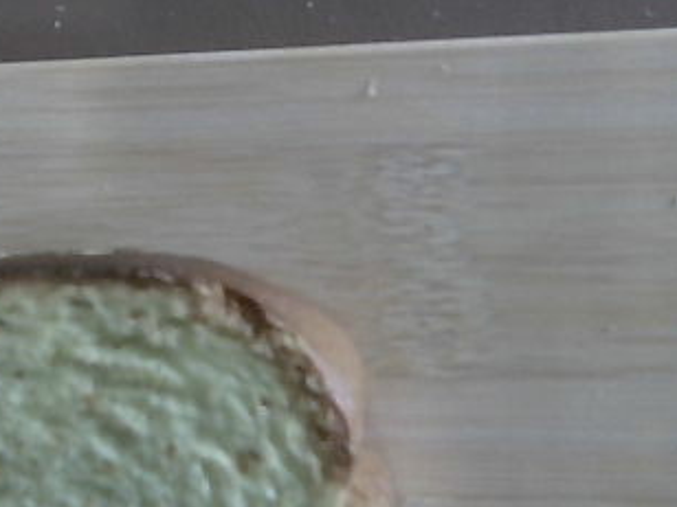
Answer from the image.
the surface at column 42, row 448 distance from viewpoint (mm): 157
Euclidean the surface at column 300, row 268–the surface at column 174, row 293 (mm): 27
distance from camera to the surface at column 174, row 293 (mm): 153
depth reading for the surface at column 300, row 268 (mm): 173
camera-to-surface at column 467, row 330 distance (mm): 172
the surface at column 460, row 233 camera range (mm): 171
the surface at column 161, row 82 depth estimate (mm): 173
